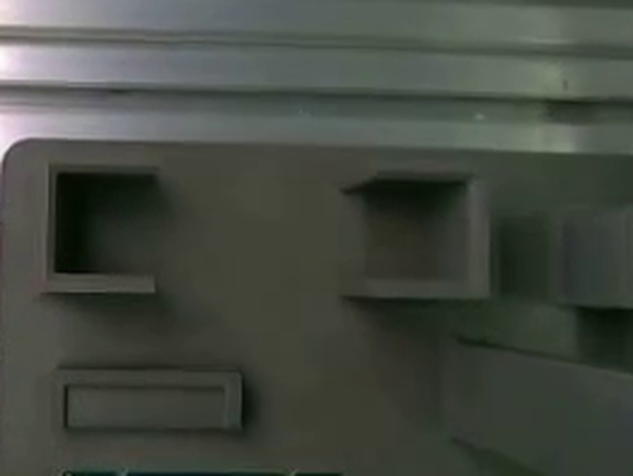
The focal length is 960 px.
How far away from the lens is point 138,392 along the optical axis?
0.285 metres

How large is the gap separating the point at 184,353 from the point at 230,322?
1.8 cm

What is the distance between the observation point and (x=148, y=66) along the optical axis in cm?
30.8

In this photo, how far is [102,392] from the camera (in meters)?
0.283

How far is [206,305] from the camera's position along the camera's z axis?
0.992ft

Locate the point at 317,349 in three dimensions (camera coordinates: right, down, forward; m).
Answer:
(0.000, 0.035, 0.310)

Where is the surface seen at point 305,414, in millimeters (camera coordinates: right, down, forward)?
(-4, 56, 308)

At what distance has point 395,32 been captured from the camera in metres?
0.326

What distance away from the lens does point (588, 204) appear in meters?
0.332

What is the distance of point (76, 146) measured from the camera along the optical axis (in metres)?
0.294

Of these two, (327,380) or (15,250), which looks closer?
(15,250)

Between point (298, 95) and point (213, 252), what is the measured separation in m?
0.060

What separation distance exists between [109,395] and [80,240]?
0.049 metres

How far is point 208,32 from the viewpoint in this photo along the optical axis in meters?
0.313

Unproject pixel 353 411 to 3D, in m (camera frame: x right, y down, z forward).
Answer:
(0.011, 0.055, 0.312)

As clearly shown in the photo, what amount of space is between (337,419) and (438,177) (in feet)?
0.276

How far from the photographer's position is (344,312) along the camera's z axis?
0.312m

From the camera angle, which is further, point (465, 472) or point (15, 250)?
point (465, 472)

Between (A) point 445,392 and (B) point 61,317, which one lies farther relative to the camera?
(A) point 445,392

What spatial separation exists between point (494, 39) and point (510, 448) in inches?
5.39
